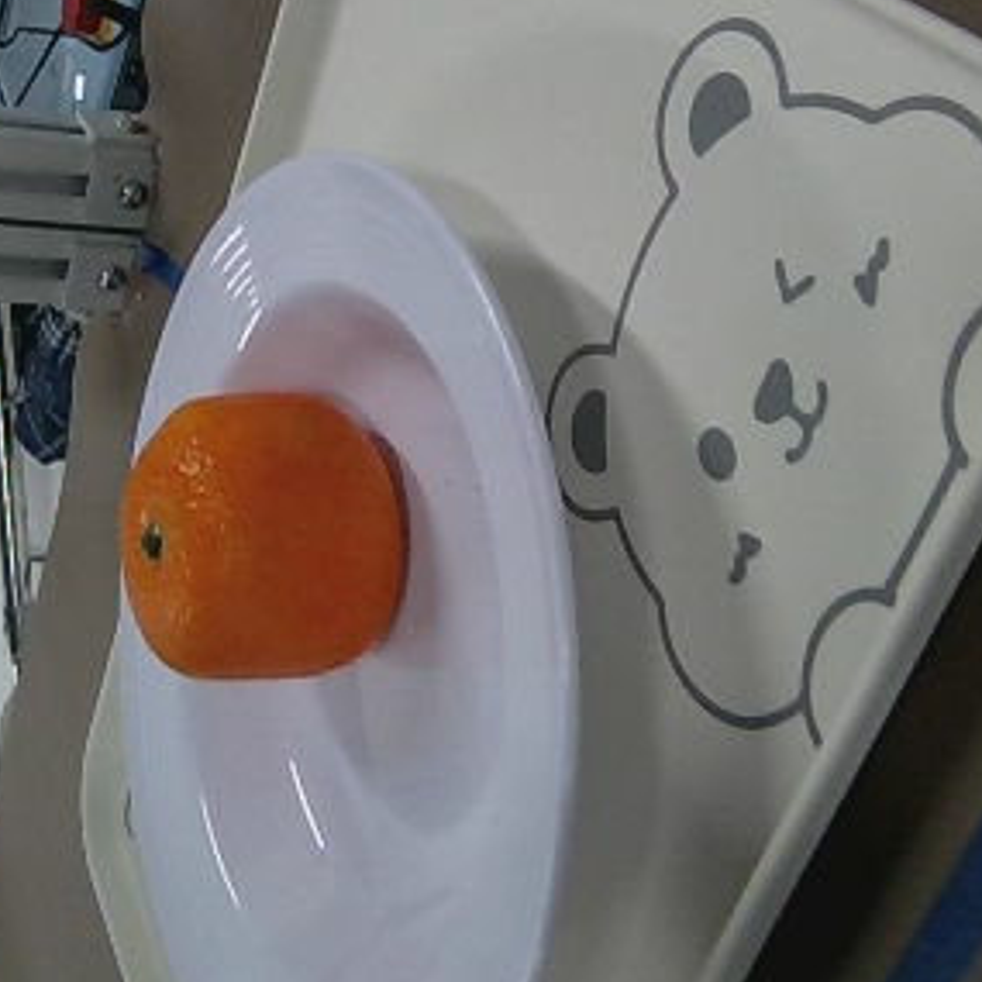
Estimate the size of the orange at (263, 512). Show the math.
Physical size ≈ 6.6 cm
Opposite edges: (263, 394), (263, 677)
Size in pixels = 677 - 394 = 283 px
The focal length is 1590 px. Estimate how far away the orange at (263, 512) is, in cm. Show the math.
Distance from the camera = focal length * physical size / size in pixels = 1590 * 6.6 / 283 = 37.1 cm
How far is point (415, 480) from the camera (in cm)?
38.0
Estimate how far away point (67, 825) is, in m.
0.60
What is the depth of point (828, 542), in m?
0.26
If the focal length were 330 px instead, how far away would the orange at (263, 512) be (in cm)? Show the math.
Distance from the camera = focal length * physical size / size in pixels = 330 * 6.6 / 283 = 7.7 cm
